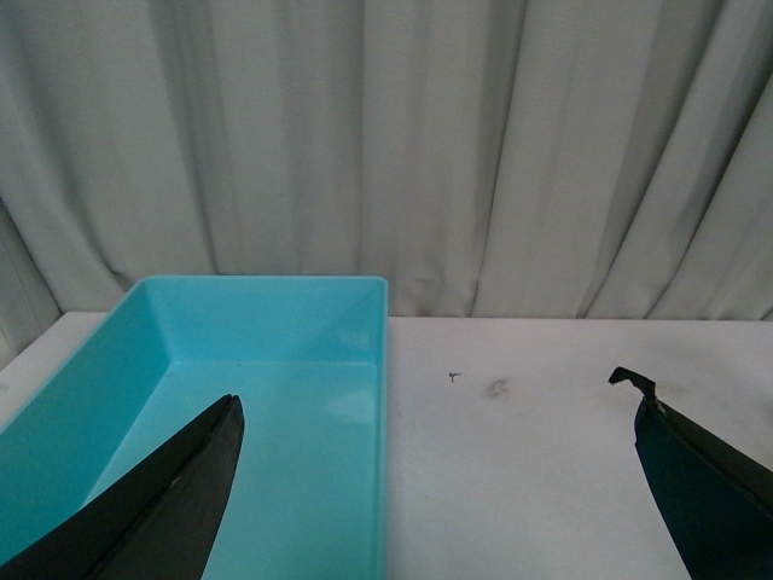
In this camera frame, the fingers aim at the turquoise bin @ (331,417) once they move down.
The camera is separated from the turquoise bin by 45 cm.
Compared with the jaws, the turquoise bin is off to the left.
